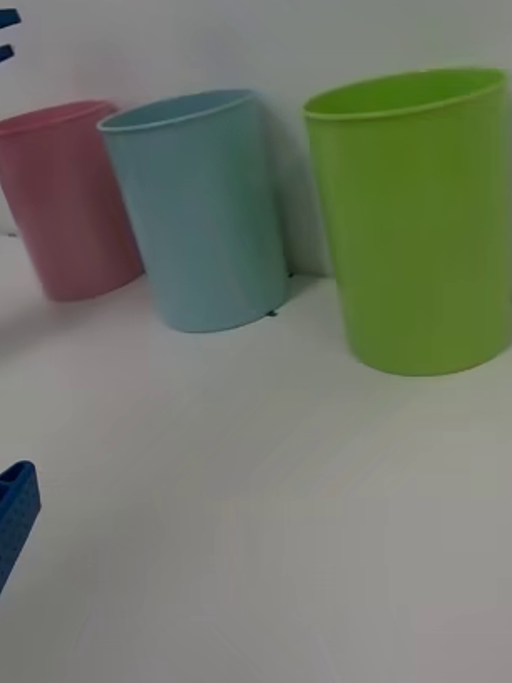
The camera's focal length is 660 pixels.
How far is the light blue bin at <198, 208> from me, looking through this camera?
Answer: About 60.0 cm
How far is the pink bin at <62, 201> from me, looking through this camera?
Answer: About 74.3 cm
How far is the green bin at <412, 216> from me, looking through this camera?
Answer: About 45.5 cm
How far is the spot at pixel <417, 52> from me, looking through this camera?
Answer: About 52.4 cm
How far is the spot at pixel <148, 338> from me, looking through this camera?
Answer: About 69.3 cm
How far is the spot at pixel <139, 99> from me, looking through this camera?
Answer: About 75.5 cm
